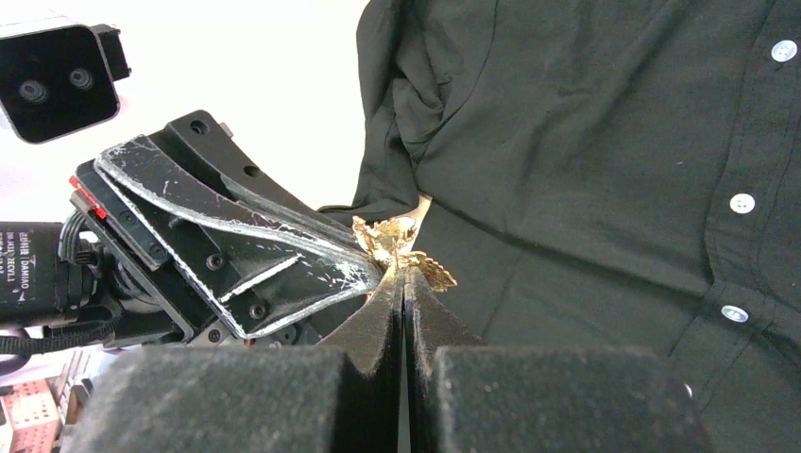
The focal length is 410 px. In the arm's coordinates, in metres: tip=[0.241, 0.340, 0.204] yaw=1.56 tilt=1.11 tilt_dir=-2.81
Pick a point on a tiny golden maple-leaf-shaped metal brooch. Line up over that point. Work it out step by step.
Tiny golden maple-leaf-shaped metal brooch: pixel (384, 240)
Where the gripper would land: (548, 275)
Error right in the image ≈ -0.007 m
Error up in the image ≈ 0.013 m
Image right, in the arm's axes = (cos(yaw), sin(yaw)) = (cos(1.56), sin(1.56)) = (0.011, 1.000)
Image up, in the arm's axes = (-sin(yaw), cos(yaw)) = (-1.000, 0.011)
Move = error right × image right + error up × image up = -0.007 × (0.011, 1.000) + 0.013 × (-1.000, 0.011) = (-0.013, -0.007) m
Goal = tip + move = (0.241, 0.340) + (-0.013, -0.007) = (0.228, 0.333) m
Distance to move = √((-0.013)² + (-0.007)²) = 0.015 m
Lined up before the move (within 0.02 m)? 0.015 < 0.02, so yes
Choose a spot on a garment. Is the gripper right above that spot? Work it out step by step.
Garment: pixel (585, 120)
Where the gripper would land: (548, 275)
Error right in the image ≈ 0.035 m
Error up in the image ≈ 0.105 m
Image right, in the arm's axes = (cos(yaw), sin(yaw)) = (cos(1.56), sin(1.56)) = (0.011, 1.000)
Image up, in the arm's axes = (-sin(yaw), cos(yaw)) = (-1.000, 0.011)
Move = error right × image right + error up × image up = 0.035 × (0.011, 1.000) + 0.105 × (-1.000, 0.011) = (-0.105, 0.036) m
Goal = tip + move = (0.241, 0.340) + (-0.105, 0.036) = (0.136, 0.376) m
Distance to move = √((-0.105)² + 0.036²) = 0.111 m
Lined up (within 0.02 m)? 0.111 ≥ 0.02, so no
